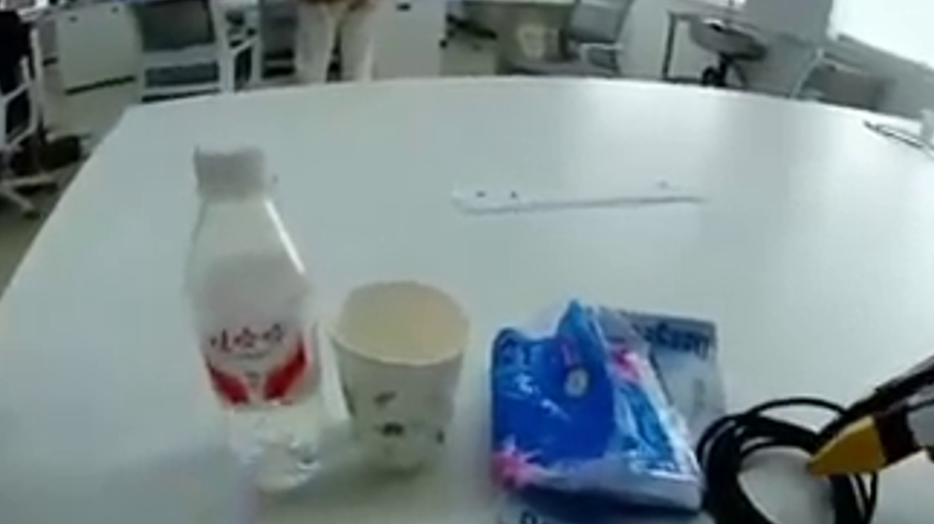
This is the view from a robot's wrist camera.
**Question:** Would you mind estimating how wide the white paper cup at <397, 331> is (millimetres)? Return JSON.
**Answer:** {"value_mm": 55}

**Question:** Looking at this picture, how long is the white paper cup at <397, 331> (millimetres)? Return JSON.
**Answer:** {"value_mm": 96}

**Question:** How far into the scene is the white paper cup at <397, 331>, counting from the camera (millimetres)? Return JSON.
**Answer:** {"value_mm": 307}

